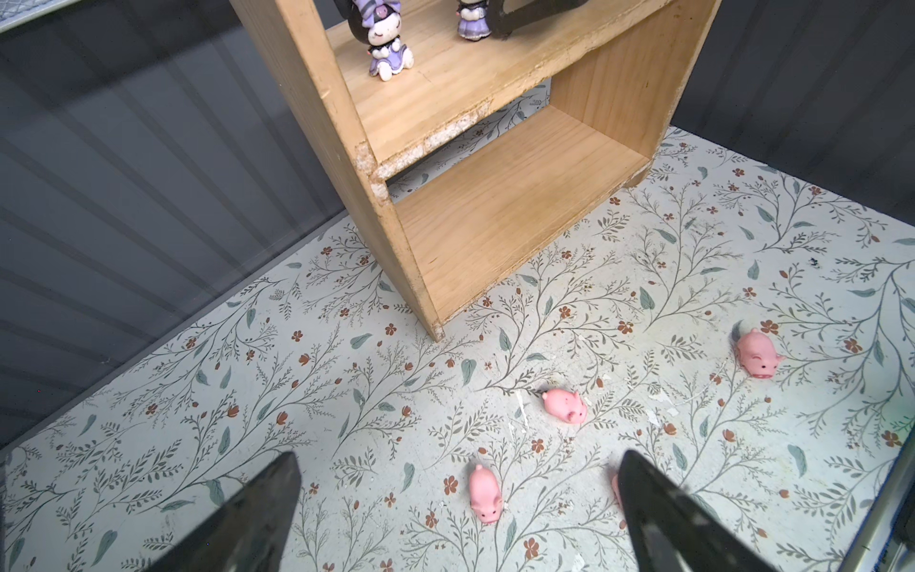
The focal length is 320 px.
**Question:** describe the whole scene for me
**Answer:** A wooden shelf unit with worn edges stands on a white surface printed with leaves and small flowers, with dark grey panels behind it. Small pink pig figures are scattered in front of it, one mostly hidden by a dark gripper finger. Figurines in purple and white sit on the upper shelf.

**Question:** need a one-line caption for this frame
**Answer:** Gripper view of little pink pigs scattered on a floral surface near a wooden shelf.

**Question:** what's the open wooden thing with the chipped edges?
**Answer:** a wooden shelf unit

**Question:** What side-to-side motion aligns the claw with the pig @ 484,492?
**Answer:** Around 2.9 centimetres to the right.

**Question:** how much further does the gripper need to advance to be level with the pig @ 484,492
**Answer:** Around 14.1 centimetres forward.

